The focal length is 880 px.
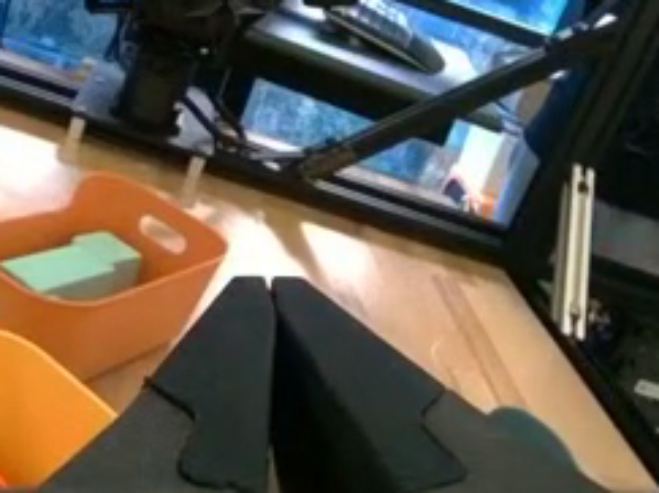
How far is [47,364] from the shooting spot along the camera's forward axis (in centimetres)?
33.9

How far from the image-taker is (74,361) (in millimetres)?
405

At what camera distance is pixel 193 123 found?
778 millimetres

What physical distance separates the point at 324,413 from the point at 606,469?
1.734ft

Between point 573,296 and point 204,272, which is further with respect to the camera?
point 573,296

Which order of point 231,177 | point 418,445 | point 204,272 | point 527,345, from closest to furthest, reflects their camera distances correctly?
point 418,445 → point 204,272 → point 527,345 → point 231,177

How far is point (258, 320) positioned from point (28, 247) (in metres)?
0.40

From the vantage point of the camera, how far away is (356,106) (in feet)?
3.80

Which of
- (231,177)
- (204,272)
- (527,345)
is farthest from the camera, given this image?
(231,177)

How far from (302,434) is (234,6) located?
1.782 feet

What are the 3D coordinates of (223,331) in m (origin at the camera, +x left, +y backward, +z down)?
(0.011, -0.088, 0.008)

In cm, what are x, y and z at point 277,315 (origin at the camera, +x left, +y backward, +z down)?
(0.6, -9.3, 0.7)

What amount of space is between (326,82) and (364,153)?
0.39 meters

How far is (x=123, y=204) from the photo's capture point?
503mm

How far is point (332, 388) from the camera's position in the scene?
7.6cm

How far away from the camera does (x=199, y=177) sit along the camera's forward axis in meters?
0.72

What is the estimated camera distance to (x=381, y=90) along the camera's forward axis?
44.96 inches

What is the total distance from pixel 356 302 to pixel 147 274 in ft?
0.62

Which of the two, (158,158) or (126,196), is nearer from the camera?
(126,196)

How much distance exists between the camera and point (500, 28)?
11.802ft

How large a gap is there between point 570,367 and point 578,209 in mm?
159

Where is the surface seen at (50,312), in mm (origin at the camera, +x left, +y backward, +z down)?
(125, -383, 30)

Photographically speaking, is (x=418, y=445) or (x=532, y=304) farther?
(x=532, y=304)
